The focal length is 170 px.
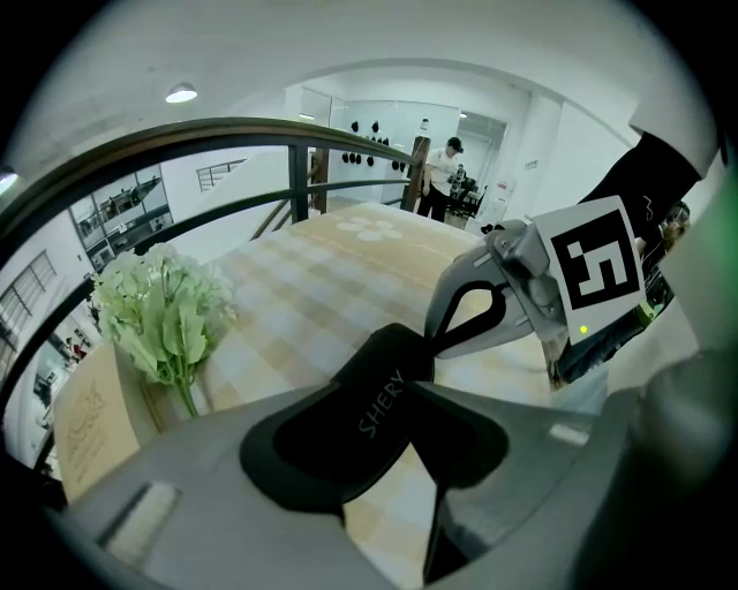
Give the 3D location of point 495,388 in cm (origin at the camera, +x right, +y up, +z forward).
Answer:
(14.1, -10.5, 16.0)

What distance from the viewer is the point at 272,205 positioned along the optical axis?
179.2 cm

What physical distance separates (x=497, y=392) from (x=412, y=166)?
1.920 m

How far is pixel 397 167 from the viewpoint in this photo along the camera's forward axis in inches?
124.43

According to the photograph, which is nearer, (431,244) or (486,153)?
(431,244)

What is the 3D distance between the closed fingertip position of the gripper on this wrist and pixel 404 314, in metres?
0.130

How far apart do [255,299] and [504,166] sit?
3.419m

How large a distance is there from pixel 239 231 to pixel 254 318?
2029 mm

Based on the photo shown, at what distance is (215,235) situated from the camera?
1.332 metres

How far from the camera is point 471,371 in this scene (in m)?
0.176

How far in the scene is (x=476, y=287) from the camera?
13.7cm

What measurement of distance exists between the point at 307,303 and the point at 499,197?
3.064m

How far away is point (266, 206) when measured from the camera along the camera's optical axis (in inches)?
68.14

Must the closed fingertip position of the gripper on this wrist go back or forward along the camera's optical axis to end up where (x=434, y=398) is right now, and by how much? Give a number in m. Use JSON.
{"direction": "back", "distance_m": 0.038}

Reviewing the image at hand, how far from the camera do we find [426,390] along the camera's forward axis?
0.081 metres

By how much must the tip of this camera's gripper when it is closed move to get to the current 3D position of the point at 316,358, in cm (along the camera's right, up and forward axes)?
(-6.3, -0.9, 5.7)

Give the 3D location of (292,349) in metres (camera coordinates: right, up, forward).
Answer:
(-0.083, -0.055, 0.170)

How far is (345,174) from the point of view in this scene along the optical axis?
11.854 feet

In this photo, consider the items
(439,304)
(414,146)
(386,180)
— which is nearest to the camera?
(439,304)

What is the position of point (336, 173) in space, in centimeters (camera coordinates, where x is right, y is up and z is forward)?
(-85.0, 301.1, 365.8)

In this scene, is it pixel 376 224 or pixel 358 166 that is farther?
pixel 358 166

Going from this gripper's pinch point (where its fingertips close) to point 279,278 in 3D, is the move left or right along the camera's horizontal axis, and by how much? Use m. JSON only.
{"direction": "left", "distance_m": 0.150}

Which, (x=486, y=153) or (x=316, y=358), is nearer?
(x=316, y=358)

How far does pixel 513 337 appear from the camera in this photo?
12.5cm

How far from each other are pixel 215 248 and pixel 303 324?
198.0cm

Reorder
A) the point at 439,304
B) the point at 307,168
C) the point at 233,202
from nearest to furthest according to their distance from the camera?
the point at 439,304 < the point at 233,202 < the point at 307,168

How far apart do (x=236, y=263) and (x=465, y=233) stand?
699 millimetres
